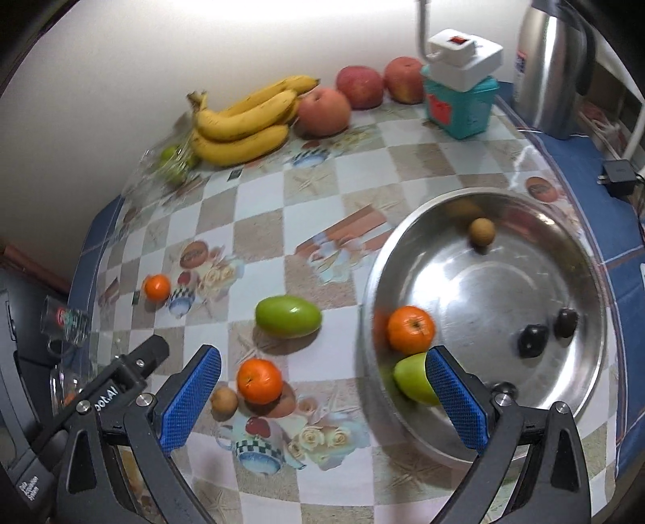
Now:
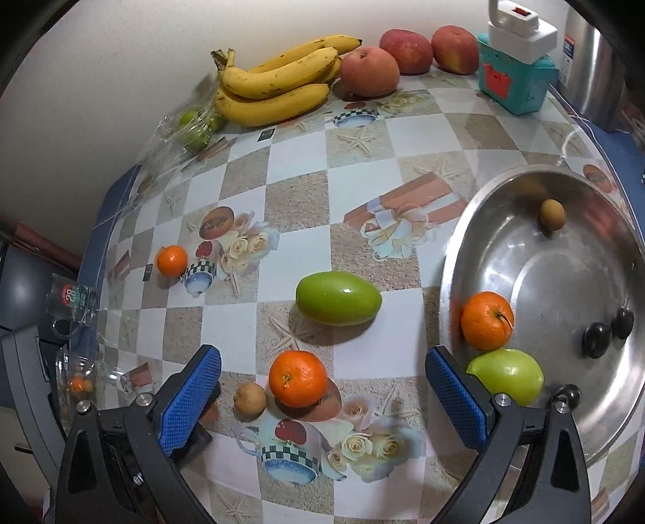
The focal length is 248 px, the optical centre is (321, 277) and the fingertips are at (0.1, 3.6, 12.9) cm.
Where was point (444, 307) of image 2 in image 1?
[367, 320]
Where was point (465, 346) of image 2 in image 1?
[392, 351]
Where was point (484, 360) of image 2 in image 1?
[405, 363]
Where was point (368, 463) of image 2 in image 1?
[322, 452]
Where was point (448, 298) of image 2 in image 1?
[371, 312]
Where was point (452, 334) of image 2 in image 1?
[376, 342]
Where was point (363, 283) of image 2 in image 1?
[307, 303]
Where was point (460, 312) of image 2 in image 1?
[385, 323]
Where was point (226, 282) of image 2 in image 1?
[203, 305]
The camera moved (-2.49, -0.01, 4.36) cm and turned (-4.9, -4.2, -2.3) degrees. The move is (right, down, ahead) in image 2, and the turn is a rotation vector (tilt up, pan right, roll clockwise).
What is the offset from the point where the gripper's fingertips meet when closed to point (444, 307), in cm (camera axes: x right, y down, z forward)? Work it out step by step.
In image 1: (367, 320)
Lens distortion: too large to triangulate
Depth by eye ≈ 12.5 cm
Right of the camera ≈ 6.9 cm
Down from the camera ≈ 1.7 cm
Offset = (right, down, depth) − fingertips = (6.9, 1.7, 12.5) − (0.1, 3.6, 12.9) = (6.8, -1.9, -0.4) cm
Between the fingers? no
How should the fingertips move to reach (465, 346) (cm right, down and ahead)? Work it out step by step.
In image 1: (392, 351)
Lens distortion: too large to triangulate
Depth by eye ≈ 13.2 cm
Right of the camera ≈ 9.0 cm
Down from the camera ≈ 4.3 cm
Offset = (right, down, depth) − fingertips = (9.0, 4.3, 13.2) − (0.1, 3.6, 12.9) = (8.9, 0.7, 0.3) cm
Between the fingers? no
